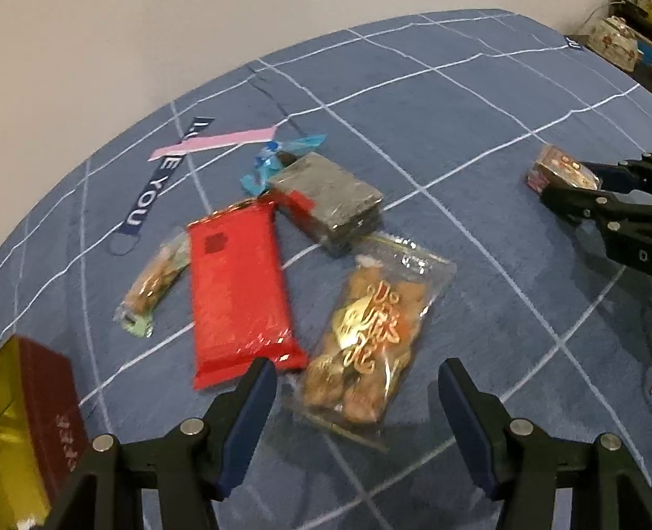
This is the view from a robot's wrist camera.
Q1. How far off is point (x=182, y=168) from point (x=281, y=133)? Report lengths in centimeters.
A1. Around 9.0 cm.

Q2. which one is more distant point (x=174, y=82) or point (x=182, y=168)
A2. Point (x=174, y=82).

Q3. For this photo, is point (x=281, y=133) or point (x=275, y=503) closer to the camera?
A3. Point (x=275, y=503).

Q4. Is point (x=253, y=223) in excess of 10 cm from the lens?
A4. Yes.

